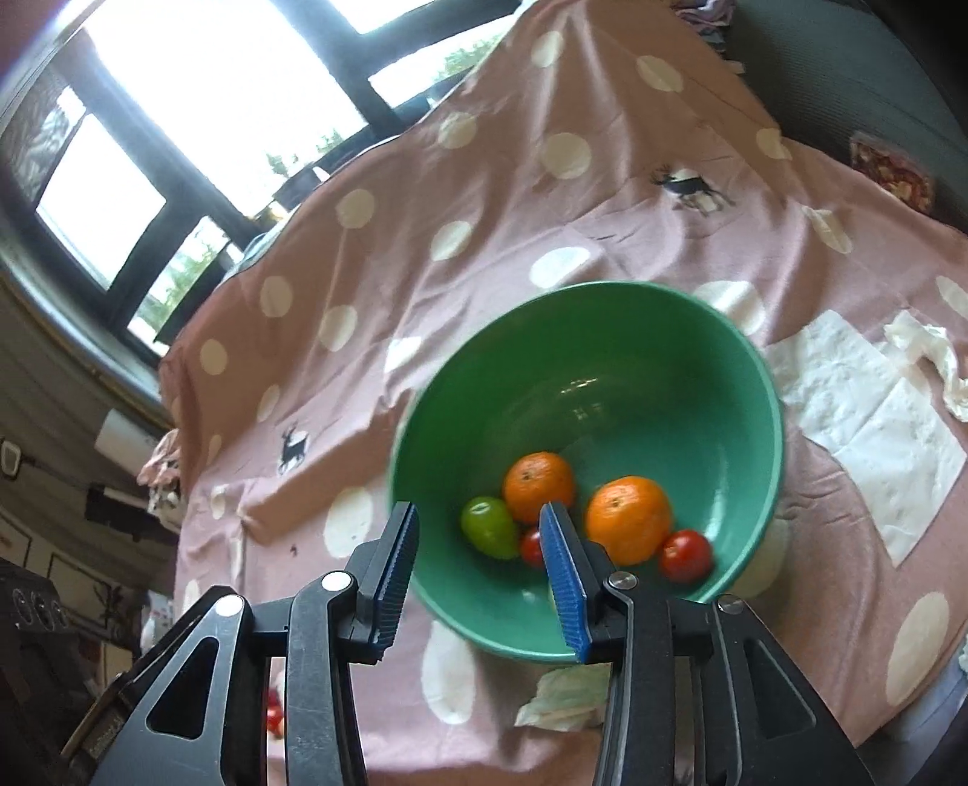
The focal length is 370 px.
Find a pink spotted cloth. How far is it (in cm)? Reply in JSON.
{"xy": [497, 200], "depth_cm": 44.0}
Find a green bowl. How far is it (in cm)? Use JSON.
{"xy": [605, 387], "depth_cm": 23.9}
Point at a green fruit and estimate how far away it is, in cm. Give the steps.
Position in the image: (487, 526)
Endpoints: (472, 498), (507, 561)
Apparent size = √((507 − 472)² + (561 − 498)²) = 72 px
Physical size ≈ 4.4 cm
Distance from the camera = focal length × physical size ÷ apparent size = 370 × 4.4 ÷ 72 = 22.6 cm
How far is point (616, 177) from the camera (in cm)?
36.4
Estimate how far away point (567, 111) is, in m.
0.359
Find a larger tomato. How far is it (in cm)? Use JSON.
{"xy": [685, 554], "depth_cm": 14.7}
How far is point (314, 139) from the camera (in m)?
0.886
